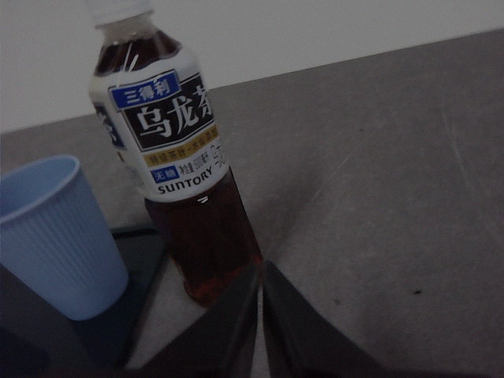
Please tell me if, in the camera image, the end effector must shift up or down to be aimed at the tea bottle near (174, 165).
up
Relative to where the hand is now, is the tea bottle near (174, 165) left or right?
left
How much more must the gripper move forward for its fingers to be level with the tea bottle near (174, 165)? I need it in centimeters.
about 8.0 centimetres
